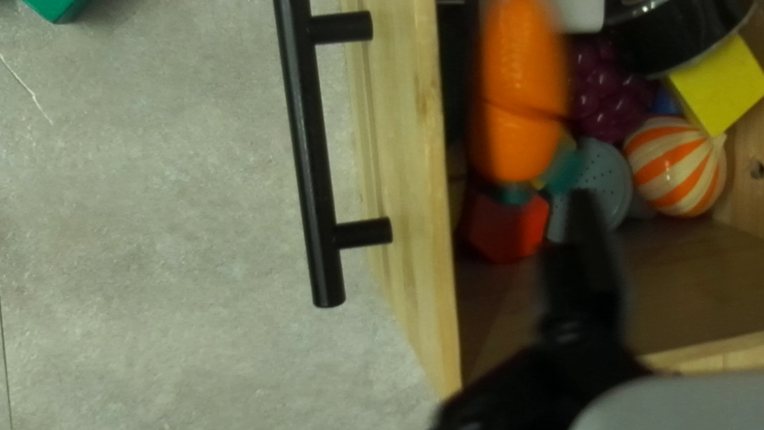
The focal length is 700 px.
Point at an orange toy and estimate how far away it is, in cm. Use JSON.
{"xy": [519, 109], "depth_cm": 25.5}
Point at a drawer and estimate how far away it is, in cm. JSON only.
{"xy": [755, 276], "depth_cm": 29.1}
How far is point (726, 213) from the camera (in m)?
0.352
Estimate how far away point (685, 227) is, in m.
0.353
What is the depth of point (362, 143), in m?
0.299
